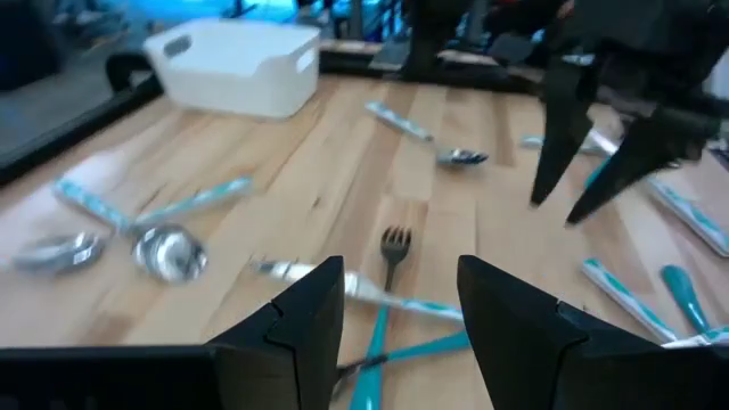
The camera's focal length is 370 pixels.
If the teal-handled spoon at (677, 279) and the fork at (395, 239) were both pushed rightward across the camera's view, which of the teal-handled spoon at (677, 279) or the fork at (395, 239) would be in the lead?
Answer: the teal-handled spoon
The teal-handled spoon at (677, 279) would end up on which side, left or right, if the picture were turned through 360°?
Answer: right
